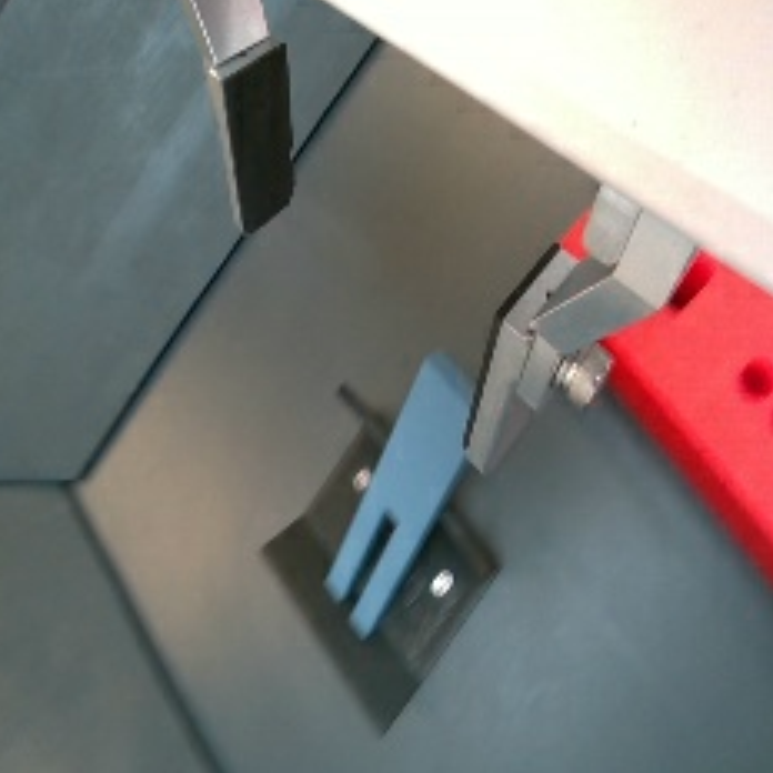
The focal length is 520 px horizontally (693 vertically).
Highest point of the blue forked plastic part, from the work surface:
10.6 cm
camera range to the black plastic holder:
34.4 cm
